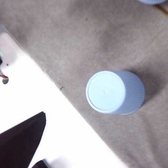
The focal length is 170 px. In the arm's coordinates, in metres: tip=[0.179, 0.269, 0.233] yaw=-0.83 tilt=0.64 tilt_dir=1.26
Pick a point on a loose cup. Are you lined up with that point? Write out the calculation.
Loose cup: pixel (114, 92)
Going straight down, the gripper lands at: (149, 110)
Error right in the picture ≈ -0.029 m
Error up in the picture ≈ 0.023 m
Picture right, in the arm's axes = (cos(yaw), sin(yaw)) = (cos(-0.83), sin(-0.83)) = (0.675, -0.738)
Picture up, in the arm's axes = (-sin(yaw), cos(yaw)) = (0.738, 0.675)
Move = error right × picture right + error up × picture up = -0.029 × (0.675, -0.738) + 0.023 × (0.738, 0.675) = (-0.003, 0.037) m
New position = tip + move = (0.179, 0.269) + (-0.003, 0.037) = (0.176, 0.306) m
Distance to move = √((-0.003)² + 0.037²) = 0.037 m
Lined up (within 0.02 m)? 0.037 ≥ 0.02, so no
